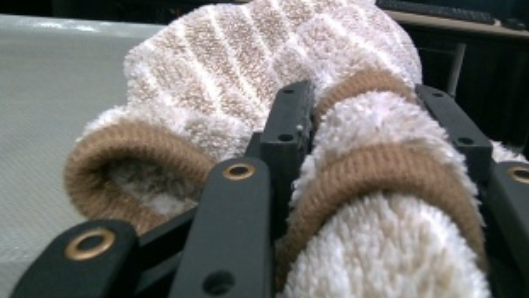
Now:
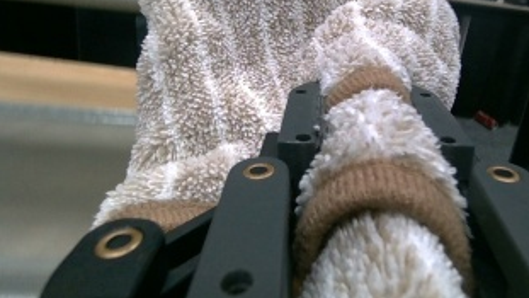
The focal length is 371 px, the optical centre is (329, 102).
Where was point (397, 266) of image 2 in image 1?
moved
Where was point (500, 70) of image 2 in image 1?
[499, 91]
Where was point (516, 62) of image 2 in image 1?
[514, 82]
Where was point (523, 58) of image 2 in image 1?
[521, 78]
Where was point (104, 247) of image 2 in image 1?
on the gripper
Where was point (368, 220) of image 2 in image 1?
moved
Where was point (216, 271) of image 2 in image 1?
on the gripper
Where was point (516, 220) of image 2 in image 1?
on the gripper
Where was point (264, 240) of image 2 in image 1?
on the gripper
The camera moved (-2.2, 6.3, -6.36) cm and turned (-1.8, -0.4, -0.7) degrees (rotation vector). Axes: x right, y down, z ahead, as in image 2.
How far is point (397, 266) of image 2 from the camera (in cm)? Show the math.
Match in image 1: it moved, so can't triangulate
Estimated depth ≈ 5.8 cm
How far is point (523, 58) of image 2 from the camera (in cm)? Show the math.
Match in image 1: (521, 78)
Lens distortion: small
Corrected for the turn = (521, 78) rotated by (1.8, 0.4, 0.7) degrees = (525, 69)
Shift in y = 69 - 58 = 11 px
Pixels from centre = 69 - 102 = -33 px
Depth = (focal length · move down - pixels from centre · move ahead) / shift = (371 · 6.3 - (-33) · (-6.36)) / 11 = (2337.3 - 209.88) / 11 = 2127.42 / 11 = 193.4 cm
